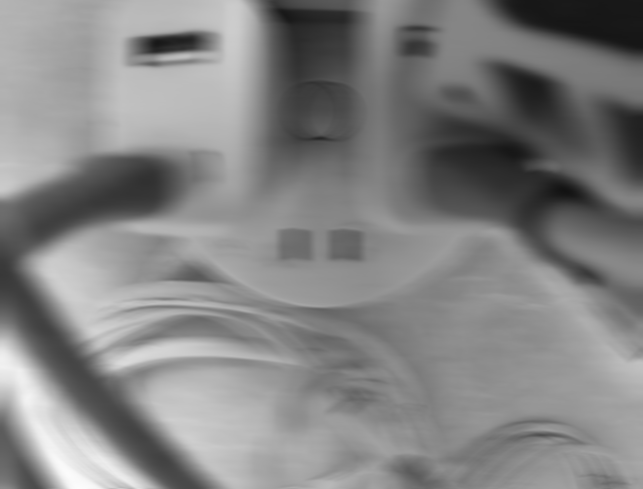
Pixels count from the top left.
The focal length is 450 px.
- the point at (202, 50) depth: 2.5 inches.
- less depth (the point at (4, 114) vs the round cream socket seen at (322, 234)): The round cream socket seen at (322, 234).
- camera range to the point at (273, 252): 4.4 inches.
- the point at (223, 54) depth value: 2.5 inches.
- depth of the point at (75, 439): 6.6 inches.
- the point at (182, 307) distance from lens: 5.6 inches.
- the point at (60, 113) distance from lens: 5.4 inches.
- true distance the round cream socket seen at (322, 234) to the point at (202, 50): 2.3 inches.
